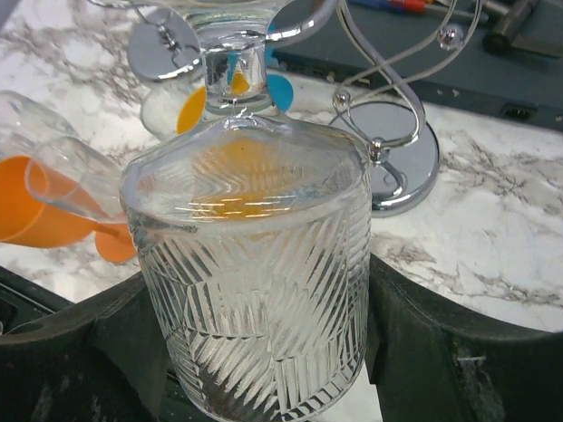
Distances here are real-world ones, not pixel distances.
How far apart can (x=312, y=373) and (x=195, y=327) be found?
3.3 cm

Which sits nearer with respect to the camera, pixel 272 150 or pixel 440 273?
pixel 272 150

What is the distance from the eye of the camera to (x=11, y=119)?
0.335m

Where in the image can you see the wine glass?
(257, 264)

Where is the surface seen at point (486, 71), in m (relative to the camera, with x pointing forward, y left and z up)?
(0.396, -0.233, 0.158)

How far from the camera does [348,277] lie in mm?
88

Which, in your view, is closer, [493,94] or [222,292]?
[222,292]

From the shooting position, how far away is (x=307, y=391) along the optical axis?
95mm

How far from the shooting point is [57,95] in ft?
1.889

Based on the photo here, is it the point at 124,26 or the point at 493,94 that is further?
the point at 124,26

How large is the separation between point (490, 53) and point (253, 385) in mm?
456

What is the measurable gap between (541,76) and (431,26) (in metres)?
0.137

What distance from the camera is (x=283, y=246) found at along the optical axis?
0.073 metres

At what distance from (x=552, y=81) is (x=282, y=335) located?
17.70 inches

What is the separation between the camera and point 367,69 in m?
0.430

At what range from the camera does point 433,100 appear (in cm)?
43.6

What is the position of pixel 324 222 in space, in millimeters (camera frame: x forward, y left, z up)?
(75, -9, -2)

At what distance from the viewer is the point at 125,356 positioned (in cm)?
9.0
